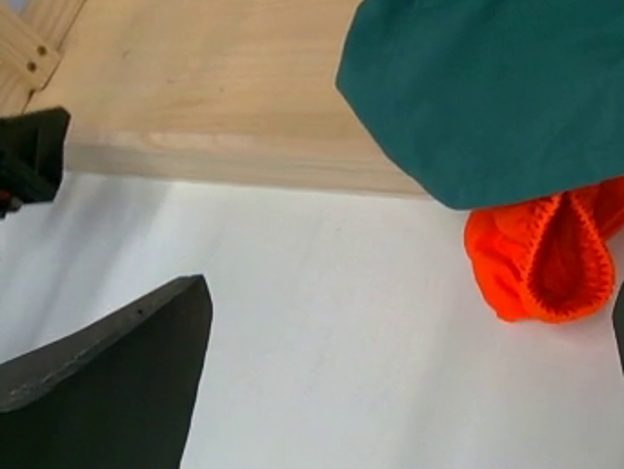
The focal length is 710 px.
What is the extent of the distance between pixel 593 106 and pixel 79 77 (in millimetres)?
611

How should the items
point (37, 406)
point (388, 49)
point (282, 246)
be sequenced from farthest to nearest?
point (282, 246) → point (388, 49) → point (37, 406)

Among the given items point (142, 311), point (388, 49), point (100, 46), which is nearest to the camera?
point (142, 311)

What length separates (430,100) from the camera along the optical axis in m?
0.366

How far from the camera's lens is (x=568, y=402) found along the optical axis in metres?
0.381

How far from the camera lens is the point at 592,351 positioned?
1.260ft

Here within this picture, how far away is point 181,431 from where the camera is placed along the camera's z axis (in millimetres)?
139

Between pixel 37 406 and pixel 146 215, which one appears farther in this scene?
pixel 146 215

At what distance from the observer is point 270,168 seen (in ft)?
1.736

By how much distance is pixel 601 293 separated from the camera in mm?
338

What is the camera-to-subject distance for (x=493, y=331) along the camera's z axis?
42.2 centimetres

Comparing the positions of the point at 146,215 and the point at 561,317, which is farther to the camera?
the point at 146,215

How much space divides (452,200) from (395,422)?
0.510ft

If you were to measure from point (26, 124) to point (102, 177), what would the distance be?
17.9 centimetres

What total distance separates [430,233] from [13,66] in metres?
0.518

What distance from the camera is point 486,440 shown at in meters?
0.398

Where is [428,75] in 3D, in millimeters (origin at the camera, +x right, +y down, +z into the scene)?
(63, -88, 368)

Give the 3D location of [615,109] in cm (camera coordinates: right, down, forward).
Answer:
(13.1, -5.6, 28.5)

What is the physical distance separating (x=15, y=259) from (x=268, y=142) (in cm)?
33.1

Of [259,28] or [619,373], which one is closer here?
[619,373]

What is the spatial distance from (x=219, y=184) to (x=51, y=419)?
509 mm

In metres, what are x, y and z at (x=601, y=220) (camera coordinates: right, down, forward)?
(0.160, -0.010, 0.366)

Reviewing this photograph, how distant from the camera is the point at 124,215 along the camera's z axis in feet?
2.133
